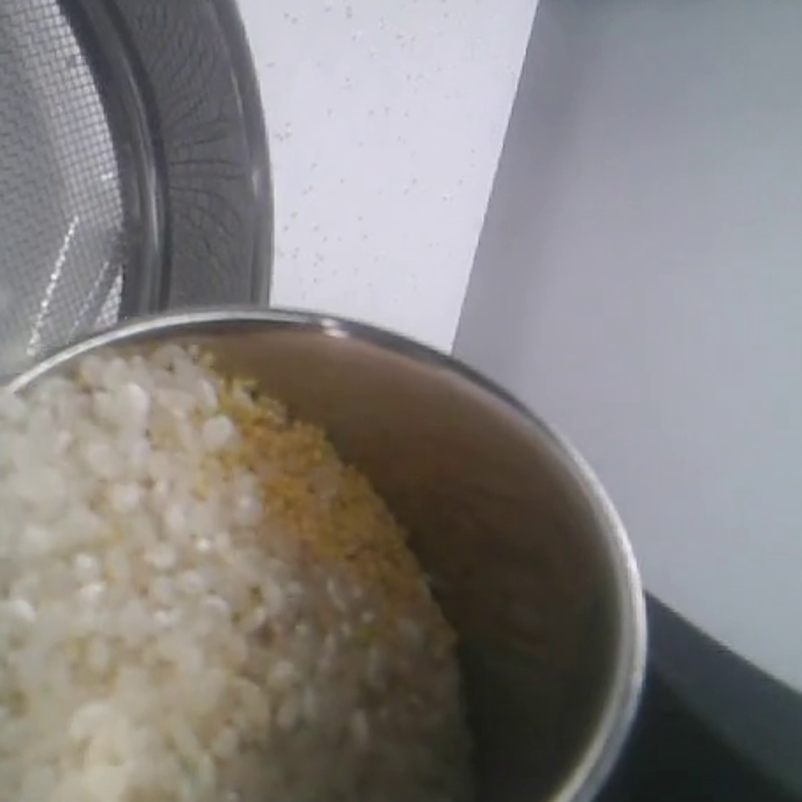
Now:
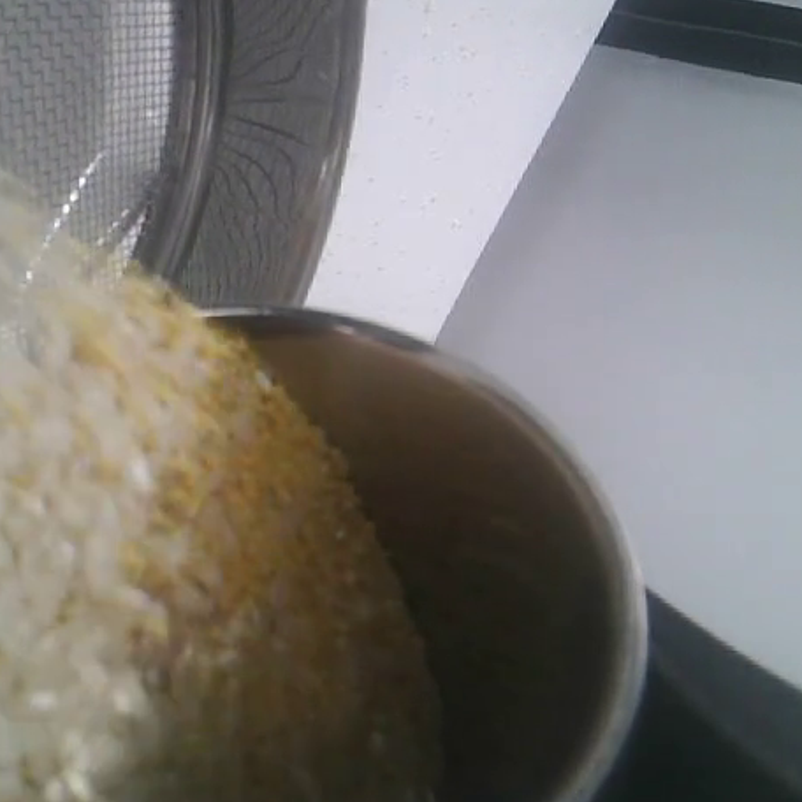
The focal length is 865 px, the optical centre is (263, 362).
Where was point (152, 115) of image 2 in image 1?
[100, 181]
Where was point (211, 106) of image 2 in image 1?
[151, 159]
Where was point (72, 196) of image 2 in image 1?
[55, 274]
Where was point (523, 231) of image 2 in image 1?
[547, 184]
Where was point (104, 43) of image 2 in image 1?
[41, 133]
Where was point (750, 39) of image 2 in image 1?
out of view
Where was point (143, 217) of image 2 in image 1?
[121, 270]
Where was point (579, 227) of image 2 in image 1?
[601, 165]
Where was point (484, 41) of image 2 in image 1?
[419, 23]
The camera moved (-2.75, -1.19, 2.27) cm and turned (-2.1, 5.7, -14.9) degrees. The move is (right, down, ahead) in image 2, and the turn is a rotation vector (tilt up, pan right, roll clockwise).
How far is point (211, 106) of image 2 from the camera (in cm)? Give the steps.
Match in image 1: (151, 159)
Lens distortion: small
Corrected for the turn = (151, 159) rotated by (2.1, -5.7, 14.9) degrees = (124, 88)
Shift in x = 124 - 211 = -87 px
Pixels from centre = 124 - 263 = -139 px
Depth = (focal length * move right - pixels from centre * move ahead) / shift = (865 * (-2.75) - (-139) * 2.27) / (-87) = (-2378.75 - (-315.53)) / (-87) = -2063.22 / (-87) = 23.7 cm
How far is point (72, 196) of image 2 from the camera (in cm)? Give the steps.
Match in image 1: (55, 274)
Lens distortion: small
Corrected for the turn = (55, 274) rotated by (2.1, -5.7, 14.9) degrees = (-4, 176)
Shift in x = -4 - 72 = -76 px
Pixels from centre = -4 - 263 = -267 px
Depth = (focal length * move right - pixels from centre * move ahead) / shift = (865 * (-2.75) - (-267) * 2.27) / (-76) = (-2378.75 - (-606.09)) / (-76) = -1772.66 / (-76) = 23.3 cm
